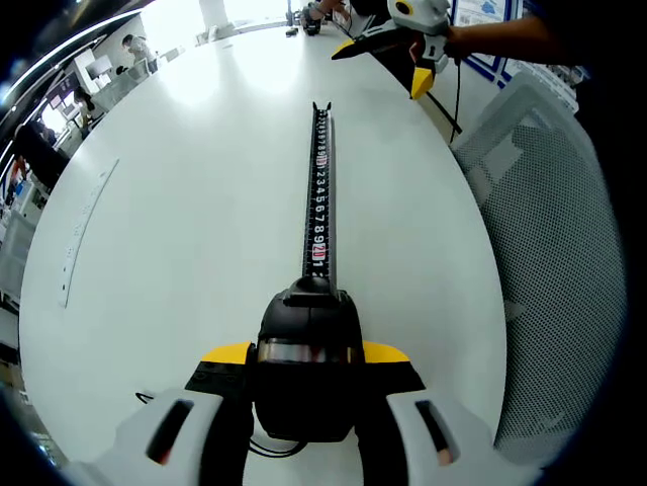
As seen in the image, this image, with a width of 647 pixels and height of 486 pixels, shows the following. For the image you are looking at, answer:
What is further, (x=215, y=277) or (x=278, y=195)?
(x=278, y=195)

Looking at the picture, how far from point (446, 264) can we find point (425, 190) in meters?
0.08

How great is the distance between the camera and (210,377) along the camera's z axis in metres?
0.07

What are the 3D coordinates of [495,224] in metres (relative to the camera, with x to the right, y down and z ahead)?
(0.220, -0.028, 0.189)

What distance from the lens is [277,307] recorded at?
0.09 metres

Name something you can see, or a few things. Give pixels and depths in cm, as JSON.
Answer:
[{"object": "black tape measure case", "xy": [306, 379], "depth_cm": 6.4}, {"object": "white tabletop", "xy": [201, 201], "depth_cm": 19.8}]

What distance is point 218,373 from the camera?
2.75 inches

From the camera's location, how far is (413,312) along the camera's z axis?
15.1 cm

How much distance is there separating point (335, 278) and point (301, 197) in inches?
3.27

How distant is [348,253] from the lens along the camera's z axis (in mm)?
172

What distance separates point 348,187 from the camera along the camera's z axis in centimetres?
20.1

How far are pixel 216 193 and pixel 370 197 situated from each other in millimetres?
156

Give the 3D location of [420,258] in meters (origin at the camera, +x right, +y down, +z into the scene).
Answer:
(0.091, 0.010, 0.169)

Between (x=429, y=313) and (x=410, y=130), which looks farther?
(x=410, y=130)

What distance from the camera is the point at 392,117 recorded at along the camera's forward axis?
0.854 feet

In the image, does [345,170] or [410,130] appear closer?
[345,170]

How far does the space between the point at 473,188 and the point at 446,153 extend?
0.06 meters

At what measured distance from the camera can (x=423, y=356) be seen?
0.14 metres
